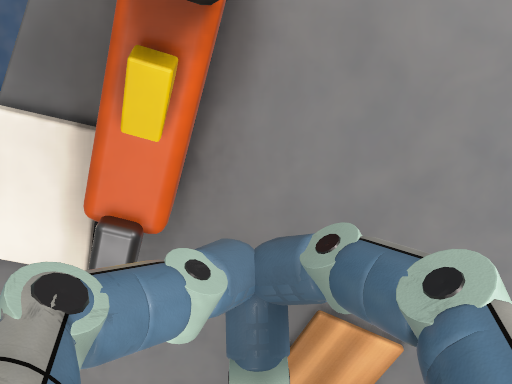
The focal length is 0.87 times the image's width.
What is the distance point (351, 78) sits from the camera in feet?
0.985

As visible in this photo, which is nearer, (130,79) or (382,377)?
(130,79)

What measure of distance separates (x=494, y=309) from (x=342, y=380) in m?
0.375

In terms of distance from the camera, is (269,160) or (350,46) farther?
(269,160)

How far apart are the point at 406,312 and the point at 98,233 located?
0.761ft

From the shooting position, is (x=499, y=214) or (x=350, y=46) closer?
(x=350, y=46)

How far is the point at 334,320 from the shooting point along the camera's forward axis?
380mm

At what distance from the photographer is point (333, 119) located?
0.312 meters

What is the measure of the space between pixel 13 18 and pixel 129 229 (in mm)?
1038

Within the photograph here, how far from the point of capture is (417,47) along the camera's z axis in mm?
293

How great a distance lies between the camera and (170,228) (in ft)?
1.134

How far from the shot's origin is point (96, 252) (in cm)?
28.0

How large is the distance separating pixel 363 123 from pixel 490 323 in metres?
0.259

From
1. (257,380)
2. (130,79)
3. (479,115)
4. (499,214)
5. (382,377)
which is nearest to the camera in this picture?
(257,380)

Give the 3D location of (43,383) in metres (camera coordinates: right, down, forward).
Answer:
(-0.029, 0.027, 0.062)

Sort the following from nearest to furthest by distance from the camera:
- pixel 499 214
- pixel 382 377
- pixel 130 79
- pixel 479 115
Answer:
1. pixel 130 79
2. pixel 479 115
3. pixel 499 214
4. pixel 382 377

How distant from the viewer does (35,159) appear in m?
0.307

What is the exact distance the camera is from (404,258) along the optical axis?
0.294 ft

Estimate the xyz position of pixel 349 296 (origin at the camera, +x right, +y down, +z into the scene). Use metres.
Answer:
(0.020, 0.022, 0.096)

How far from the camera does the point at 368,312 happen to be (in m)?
0.092

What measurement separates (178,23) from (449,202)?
0.778ft

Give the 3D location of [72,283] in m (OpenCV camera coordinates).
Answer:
(-0.033, 0.016, 0.080)

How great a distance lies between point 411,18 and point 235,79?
0.390 ft
